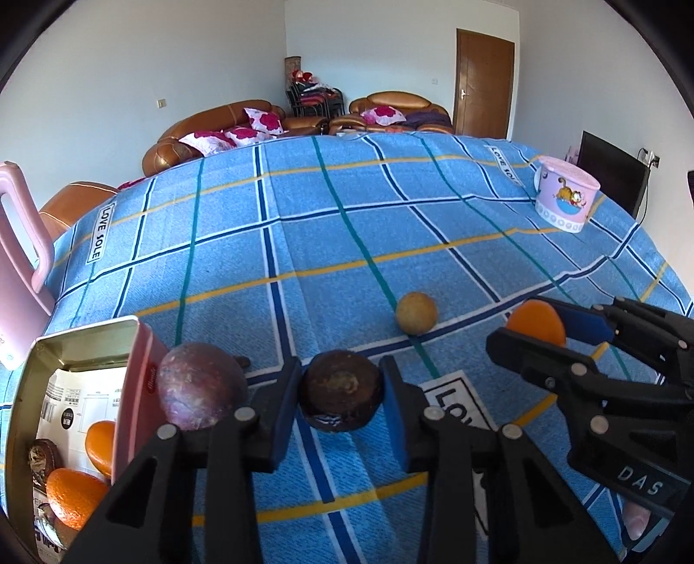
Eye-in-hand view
The dark brown wrinkled fruit located at column 343, row 396 measures 1.4 in across.
As far as I can tell, the larger purple-brown fruit located at column 201, row 385 is 3.8 in from the camera.
Looking at the dark brown wrinkled fruit located at column 343, row 396 and the small tan fruit located at column 415, row 313, the camera sits closer to the dark brown wrinkled fruit.
